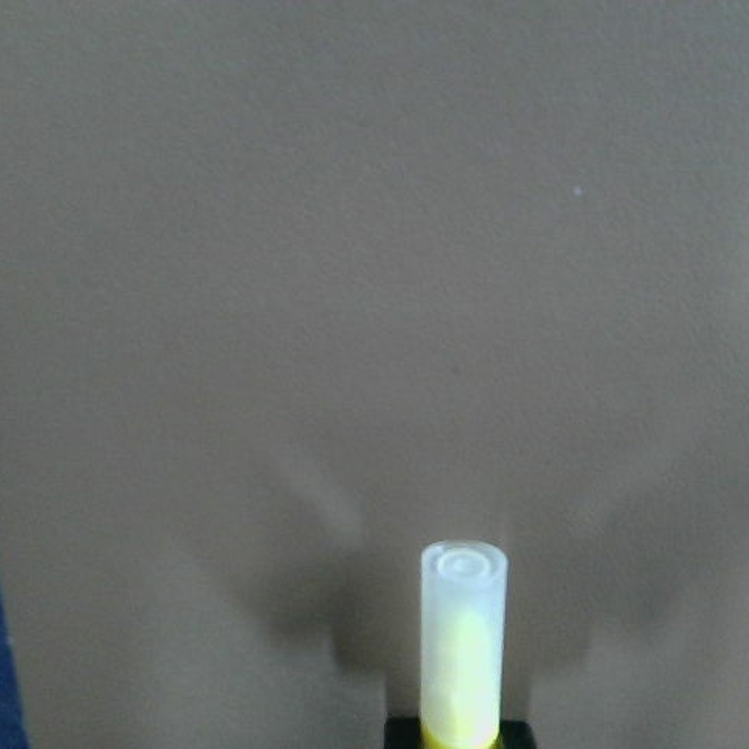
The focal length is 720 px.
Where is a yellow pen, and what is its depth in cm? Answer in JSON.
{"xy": [462, 657], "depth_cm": 13.7}
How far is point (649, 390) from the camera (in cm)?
13.7
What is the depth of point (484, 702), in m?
0.140
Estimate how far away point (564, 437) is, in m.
0.139
